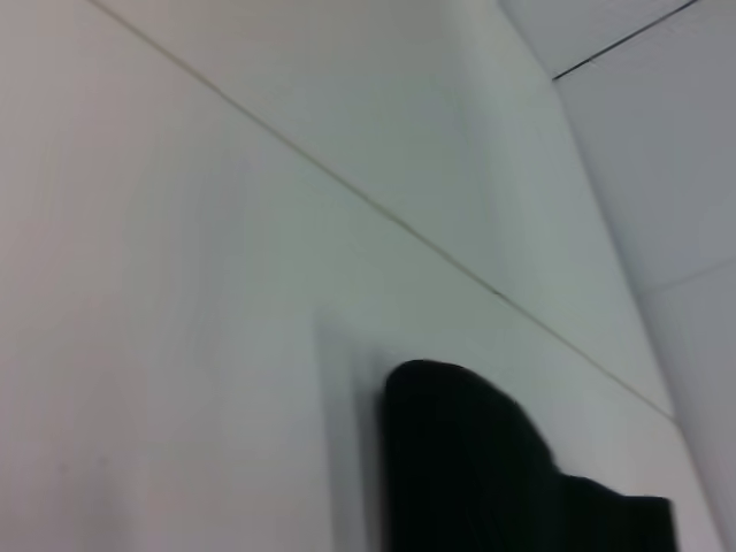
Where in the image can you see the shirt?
(496, 472)

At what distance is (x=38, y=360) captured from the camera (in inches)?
7.42

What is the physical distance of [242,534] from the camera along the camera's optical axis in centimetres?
22.1

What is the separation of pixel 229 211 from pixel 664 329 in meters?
0.693

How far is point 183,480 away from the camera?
0.692 feet

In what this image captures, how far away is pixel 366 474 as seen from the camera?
28.6 centimetres

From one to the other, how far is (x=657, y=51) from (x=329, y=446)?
34.05 inches

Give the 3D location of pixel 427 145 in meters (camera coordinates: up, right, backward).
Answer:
(0.096, 0.048, -0.502)

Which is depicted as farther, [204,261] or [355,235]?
[355,235]

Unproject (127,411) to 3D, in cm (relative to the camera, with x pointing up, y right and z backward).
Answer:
(-3.8, -6.8, -20.5)

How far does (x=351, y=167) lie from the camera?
1.276 feet

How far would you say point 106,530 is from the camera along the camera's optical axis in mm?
185

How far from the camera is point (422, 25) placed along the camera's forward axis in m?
0.611

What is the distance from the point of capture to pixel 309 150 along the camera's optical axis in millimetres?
359

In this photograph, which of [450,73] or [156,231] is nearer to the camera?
[156,231]

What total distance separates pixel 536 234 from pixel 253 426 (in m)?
0.452

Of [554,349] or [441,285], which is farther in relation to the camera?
[554,349]

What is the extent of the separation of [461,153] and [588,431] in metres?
0.236
